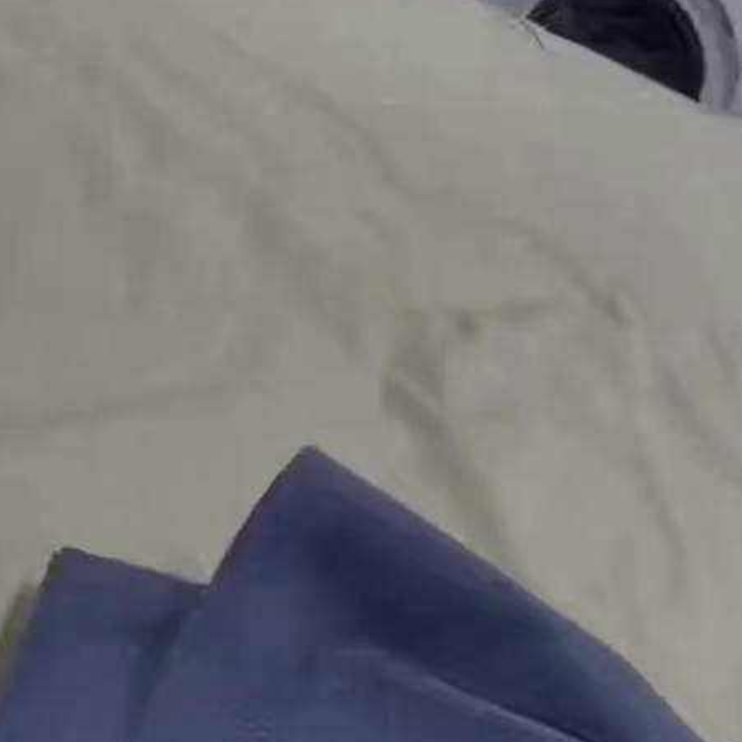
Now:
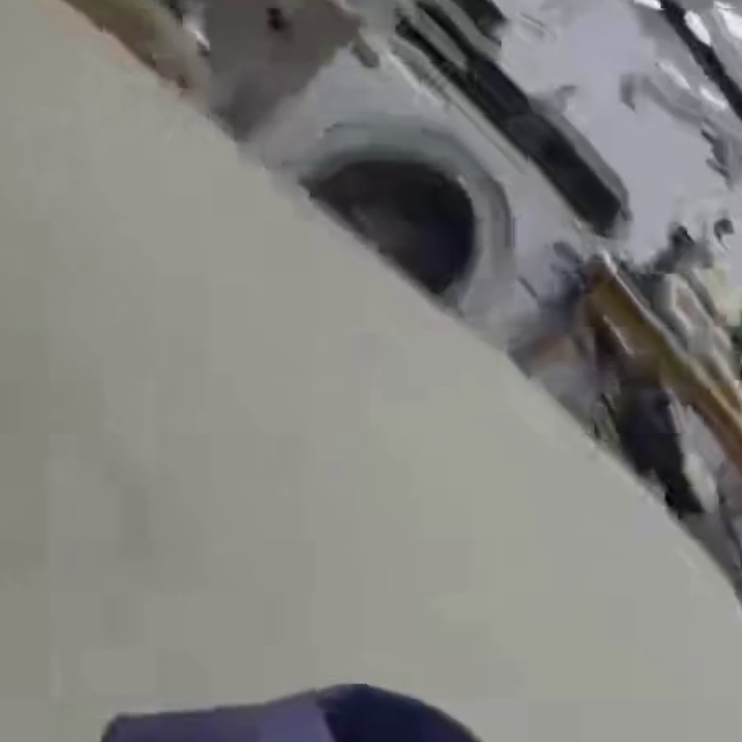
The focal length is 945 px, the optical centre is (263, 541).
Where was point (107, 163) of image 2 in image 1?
[380, 24]
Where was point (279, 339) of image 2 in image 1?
[598, 142]
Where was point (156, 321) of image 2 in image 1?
[501, 135]
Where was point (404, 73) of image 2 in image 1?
out of view
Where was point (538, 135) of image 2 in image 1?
out of view
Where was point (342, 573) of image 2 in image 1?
out of view
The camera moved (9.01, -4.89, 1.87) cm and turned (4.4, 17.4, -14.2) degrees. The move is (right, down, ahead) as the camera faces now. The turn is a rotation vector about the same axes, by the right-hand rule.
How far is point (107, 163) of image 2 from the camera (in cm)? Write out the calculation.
Same point in image 1: (380, 24)
Lens distortion: too large to triangulate
Depth by eye ≈ 65.1 cm
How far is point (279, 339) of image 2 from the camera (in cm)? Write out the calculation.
Same point in image 1: (598, 142)
Lens distortion: too large to triangulate
Depth by eye ≈ 67.6 cm
